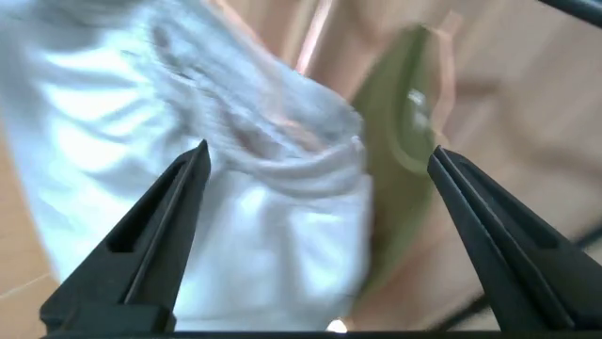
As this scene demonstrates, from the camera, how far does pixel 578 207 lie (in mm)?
466

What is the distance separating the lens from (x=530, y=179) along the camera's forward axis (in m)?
0.485

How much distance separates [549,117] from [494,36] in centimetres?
14.2

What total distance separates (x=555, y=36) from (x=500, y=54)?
61mm

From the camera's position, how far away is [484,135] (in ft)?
1.627

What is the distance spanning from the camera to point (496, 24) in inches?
16.54

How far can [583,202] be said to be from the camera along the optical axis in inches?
18.09

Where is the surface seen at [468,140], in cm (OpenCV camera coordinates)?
(28.9, -5.0, 51.5)

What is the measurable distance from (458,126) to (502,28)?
15.8cm

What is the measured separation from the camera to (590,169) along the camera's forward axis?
0.435m

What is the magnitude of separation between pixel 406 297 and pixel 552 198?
1.414 ft

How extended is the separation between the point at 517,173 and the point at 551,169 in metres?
0.044

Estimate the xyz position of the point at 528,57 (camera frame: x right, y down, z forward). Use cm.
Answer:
(31.8, -15.6, 41.7)

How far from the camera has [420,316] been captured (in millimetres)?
776

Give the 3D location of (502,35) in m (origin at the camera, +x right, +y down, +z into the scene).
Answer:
(0.285, -0.189, 0.421)

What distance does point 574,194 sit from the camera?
46.2 centimetres

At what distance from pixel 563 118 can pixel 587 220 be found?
17.5 cm

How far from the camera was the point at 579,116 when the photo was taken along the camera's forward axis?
0.412 metres
